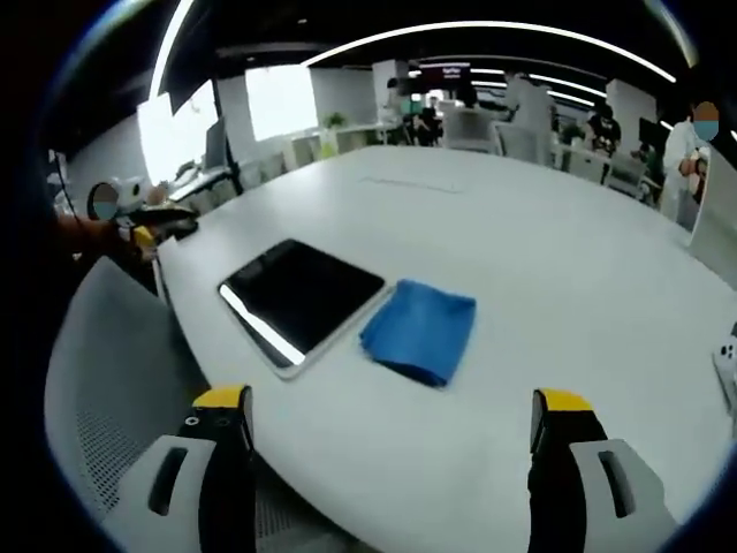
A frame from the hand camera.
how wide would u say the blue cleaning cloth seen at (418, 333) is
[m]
0.089 meters.

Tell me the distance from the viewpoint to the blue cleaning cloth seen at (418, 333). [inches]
8.2 inches.

